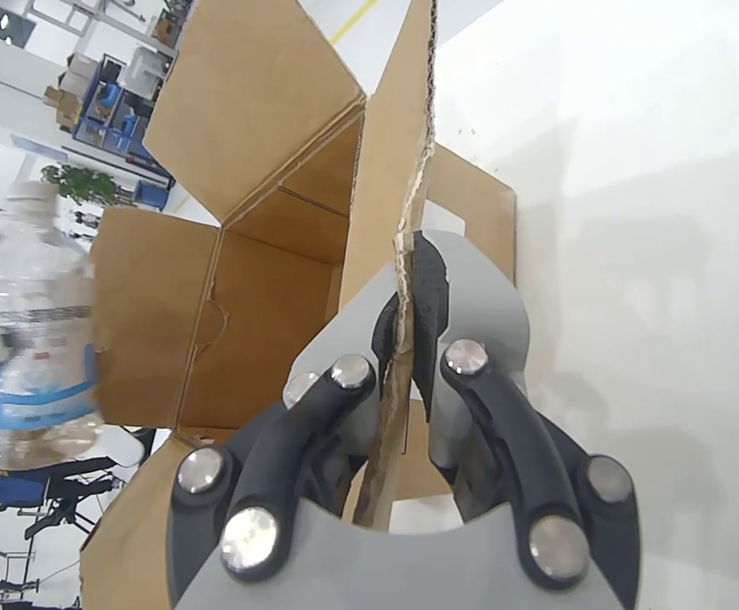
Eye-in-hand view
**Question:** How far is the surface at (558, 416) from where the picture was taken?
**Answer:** Around 27.2 cm.

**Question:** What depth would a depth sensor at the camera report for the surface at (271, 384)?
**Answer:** 46.8 cm from the camera.

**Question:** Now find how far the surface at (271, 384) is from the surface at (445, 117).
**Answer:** ~35.4 cm

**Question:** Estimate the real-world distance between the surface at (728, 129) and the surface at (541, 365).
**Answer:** Just about 19.4 cm.

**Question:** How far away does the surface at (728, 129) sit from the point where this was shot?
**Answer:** 20.7 cm or so.

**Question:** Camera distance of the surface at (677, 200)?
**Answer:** About 22.7 cm.

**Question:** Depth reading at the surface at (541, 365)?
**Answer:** Somewhere near 29.0 cm.

